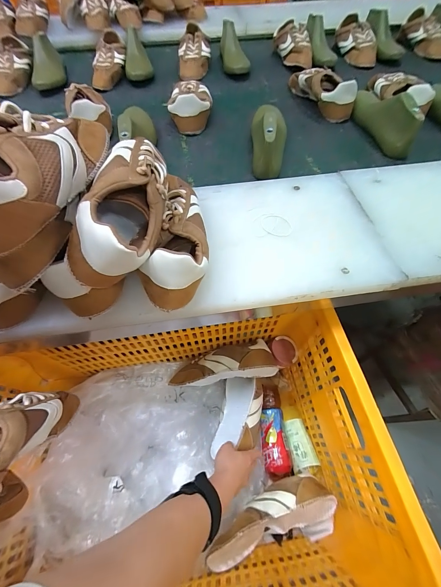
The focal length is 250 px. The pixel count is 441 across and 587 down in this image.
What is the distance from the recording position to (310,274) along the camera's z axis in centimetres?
35.4

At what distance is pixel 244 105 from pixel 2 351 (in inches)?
30.69

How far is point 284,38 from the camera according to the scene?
0.839 metres

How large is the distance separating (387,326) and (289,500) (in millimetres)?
947

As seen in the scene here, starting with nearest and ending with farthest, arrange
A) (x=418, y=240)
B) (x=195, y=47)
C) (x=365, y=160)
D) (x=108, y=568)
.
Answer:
(x=108, y=568)
(x=418, y=240)
(x=365, y=160)
(x=195, y=47)

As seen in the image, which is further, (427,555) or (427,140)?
(427,140)

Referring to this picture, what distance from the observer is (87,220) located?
0.240m

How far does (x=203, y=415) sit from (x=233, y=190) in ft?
1.604

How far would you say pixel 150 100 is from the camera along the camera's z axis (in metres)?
0.751

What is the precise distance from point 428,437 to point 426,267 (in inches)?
35.42

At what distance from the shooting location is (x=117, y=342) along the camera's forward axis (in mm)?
493

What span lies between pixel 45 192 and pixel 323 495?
0.615 metres

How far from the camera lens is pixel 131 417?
1.817ft

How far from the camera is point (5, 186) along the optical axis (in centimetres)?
18.3

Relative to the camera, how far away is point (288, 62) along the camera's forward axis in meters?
0.813

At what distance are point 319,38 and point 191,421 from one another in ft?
3.949

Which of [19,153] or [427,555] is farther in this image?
[427,555]

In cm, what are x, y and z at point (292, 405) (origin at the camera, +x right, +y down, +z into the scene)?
(19.4, 30.1, 67.8)

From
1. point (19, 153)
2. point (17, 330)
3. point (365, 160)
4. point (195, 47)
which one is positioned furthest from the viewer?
point (195, 47)

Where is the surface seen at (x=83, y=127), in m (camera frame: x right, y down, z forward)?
(-0.167, -0.202, 0.307)

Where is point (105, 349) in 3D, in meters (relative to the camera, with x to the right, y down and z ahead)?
(-0.230, 0.113, 0.507)

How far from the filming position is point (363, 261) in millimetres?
369

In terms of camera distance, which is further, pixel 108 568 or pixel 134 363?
pixel 134 363
